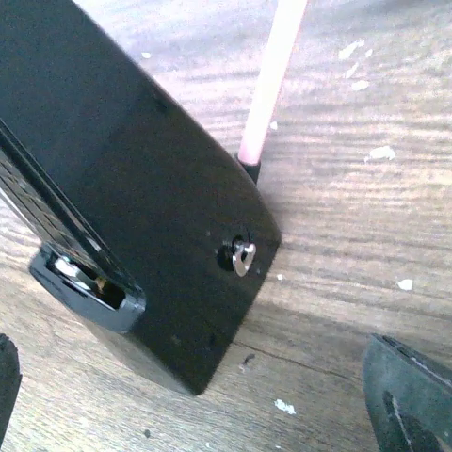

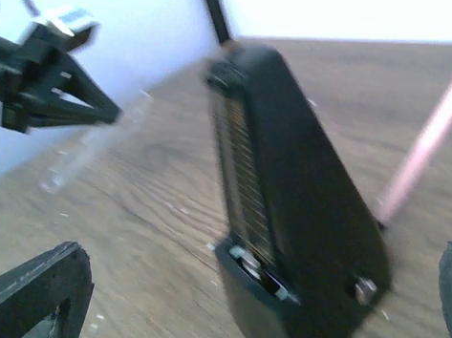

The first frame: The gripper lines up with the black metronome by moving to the left.
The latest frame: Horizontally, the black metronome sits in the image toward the right.
